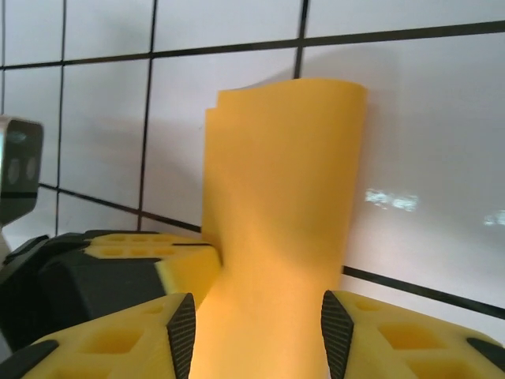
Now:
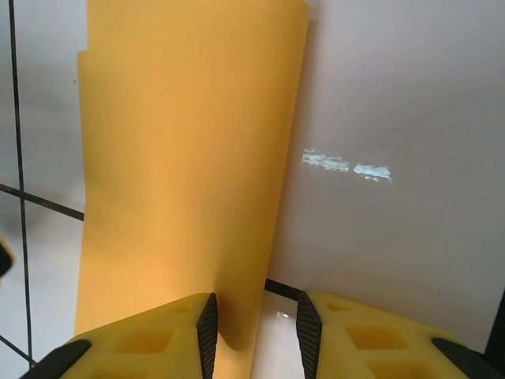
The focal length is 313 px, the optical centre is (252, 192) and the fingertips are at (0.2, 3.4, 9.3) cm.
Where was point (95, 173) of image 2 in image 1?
[212, 190]
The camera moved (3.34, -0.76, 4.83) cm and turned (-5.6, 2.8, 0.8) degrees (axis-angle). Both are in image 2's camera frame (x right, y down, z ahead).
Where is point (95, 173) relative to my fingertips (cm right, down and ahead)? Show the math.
In image 1: (212, 190)
Lens distortion: small
Without the rotation = (212, 190) rotated by (5.6, -2.8, -0.8) degrees = (196, 160)
Shift in x = 196 − 95 = 101 px
Pixels from centre = 196 − 252 = -56 px
Depth = (focal length × move right − pixels from centre × move ahead) ÷ shift = (313 × 3.34 − (-56) × 4.83) ÷ 101 = (1045.42 − (-270.48)) ÷ 101 = 1315.9 ÷ 101 = 13.0 cm
Right of the camera = (x − centre x) × depth ÷ focal length = (95 − 252) × 13.0 ÷ 313 = -6.5 cm
Down from the camera = (y − centre y) × depth ÷ focal length = (173 − 192) × 13.0 ÷ 313 = -0.8 cm
From the fingertips = (right, down, depth) − fingertips = (-6.5, -0.8, 13.0) − (0.2, 3.4, 9.3) = (-6.7, -4.2, 3.7) cm
Between the fingers? no
